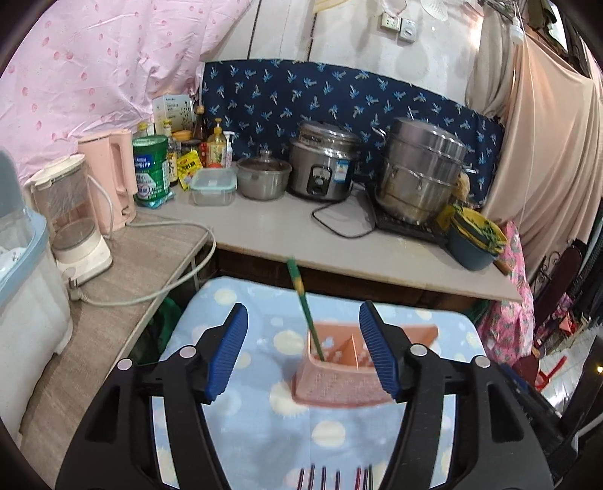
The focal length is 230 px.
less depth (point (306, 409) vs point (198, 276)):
Point (306, 409).
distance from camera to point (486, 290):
55.6 cm.
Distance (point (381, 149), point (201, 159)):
75.6 cm.
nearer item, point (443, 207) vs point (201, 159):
Point (443, 207).
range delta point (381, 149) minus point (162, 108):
25.7 cm.
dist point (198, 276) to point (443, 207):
81.2 cm.
